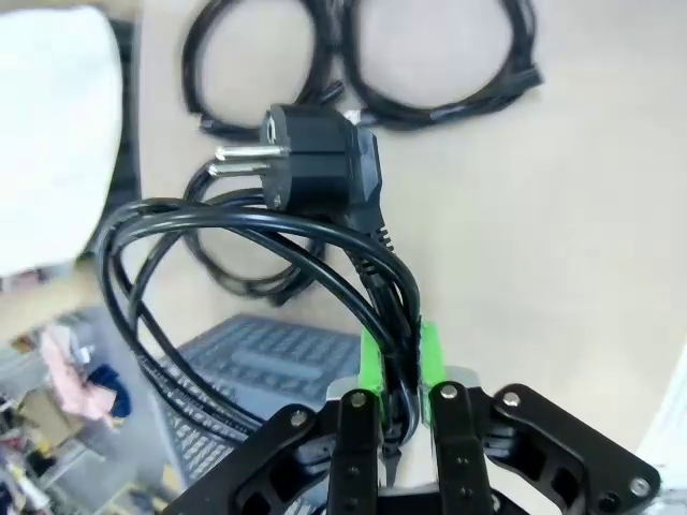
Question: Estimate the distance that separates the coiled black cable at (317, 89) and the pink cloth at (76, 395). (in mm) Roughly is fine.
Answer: Approximately 2529 mm.

